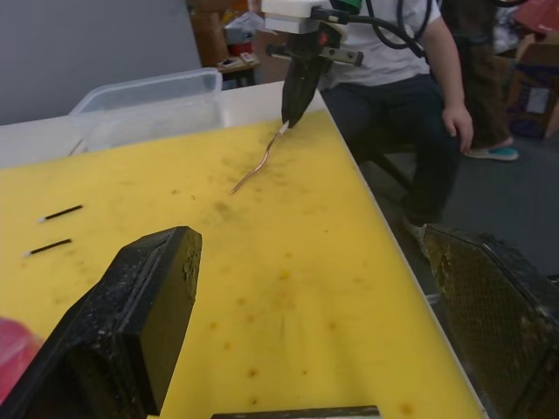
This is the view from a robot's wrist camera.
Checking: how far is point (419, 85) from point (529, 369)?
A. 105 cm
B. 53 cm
A.
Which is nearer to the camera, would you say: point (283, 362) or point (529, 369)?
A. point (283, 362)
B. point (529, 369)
B.
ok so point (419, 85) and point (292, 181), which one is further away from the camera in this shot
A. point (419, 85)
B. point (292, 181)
A.
